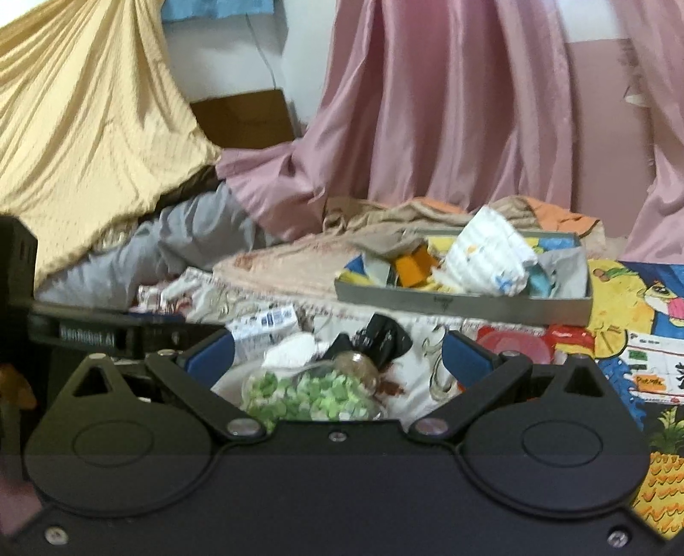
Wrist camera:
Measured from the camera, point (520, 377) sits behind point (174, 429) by 23 mm.
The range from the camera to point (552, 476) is 40 mm.
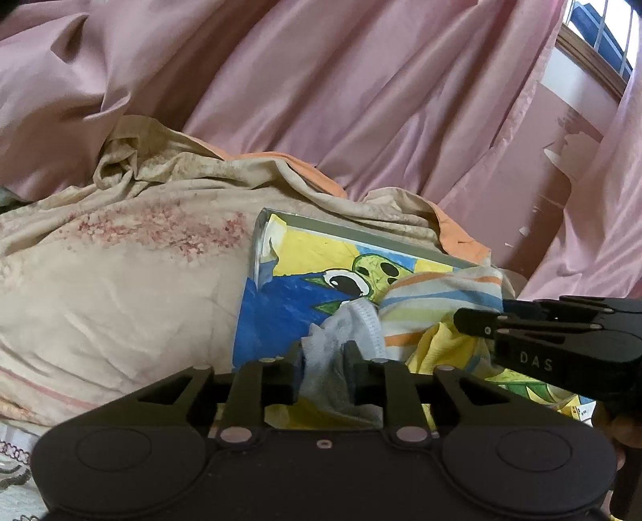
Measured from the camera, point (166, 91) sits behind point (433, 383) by 193 mm.
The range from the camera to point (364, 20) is 322 mm.
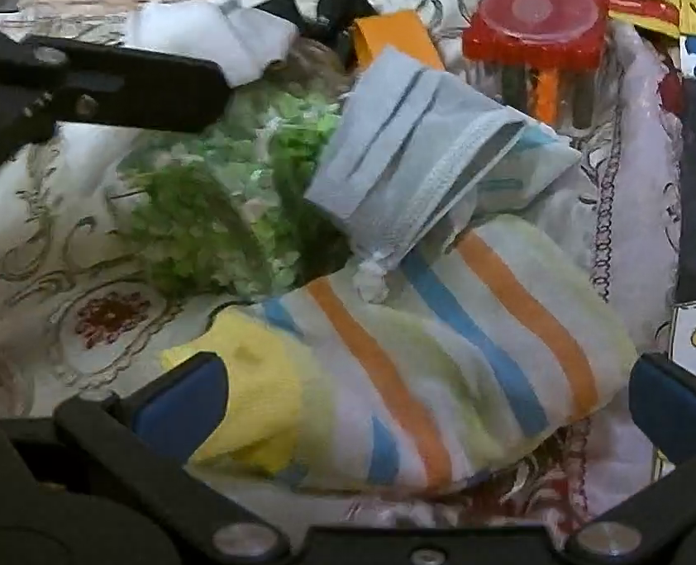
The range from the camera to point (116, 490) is 74 mm.
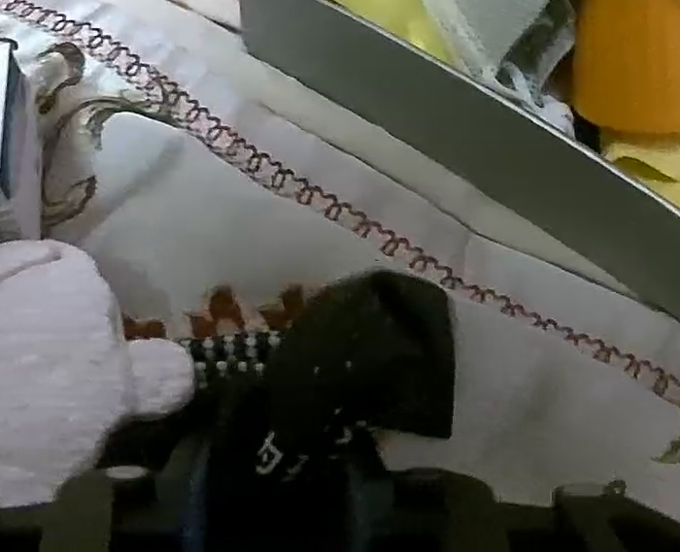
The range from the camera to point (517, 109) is 232 mm.
